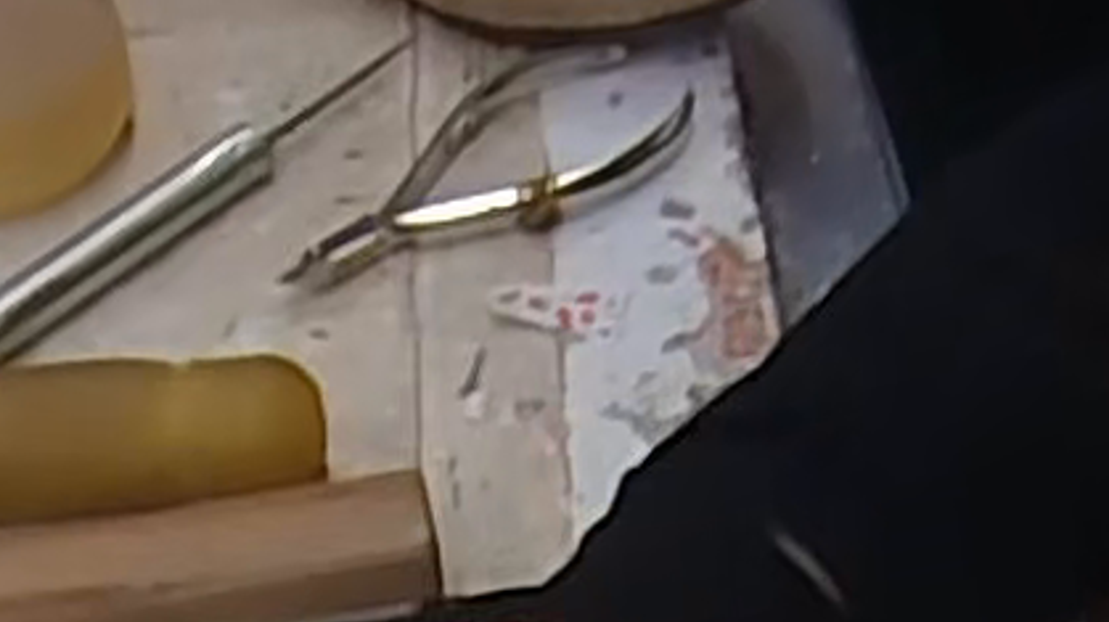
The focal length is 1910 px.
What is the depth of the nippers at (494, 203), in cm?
41.9
